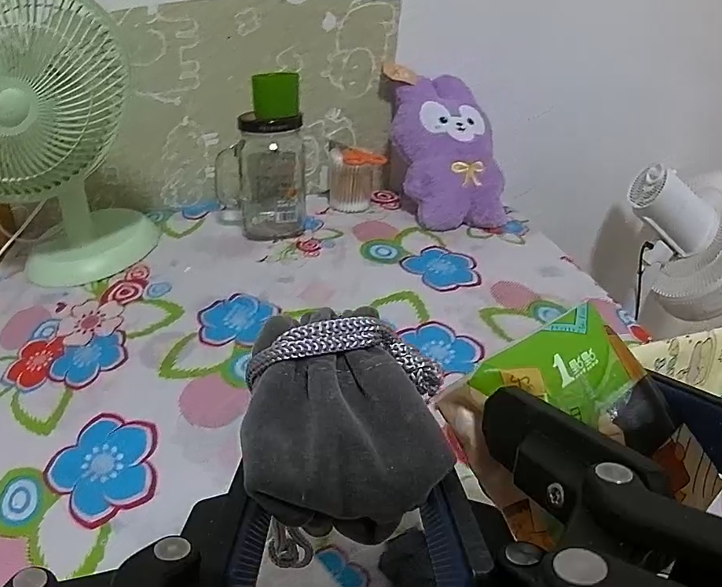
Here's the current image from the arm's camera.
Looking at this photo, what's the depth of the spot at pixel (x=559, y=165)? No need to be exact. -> 77 centimetres
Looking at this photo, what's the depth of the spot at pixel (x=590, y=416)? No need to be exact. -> 11 centimetres
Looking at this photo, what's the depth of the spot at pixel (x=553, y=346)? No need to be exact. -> 12 centimetres
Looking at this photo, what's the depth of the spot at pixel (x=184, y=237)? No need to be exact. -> 56 centimetres
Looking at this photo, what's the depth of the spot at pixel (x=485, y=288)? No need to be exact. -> 48 centimetres
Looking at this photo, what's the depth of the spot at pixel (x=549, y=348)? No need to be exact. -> 12 centimetres
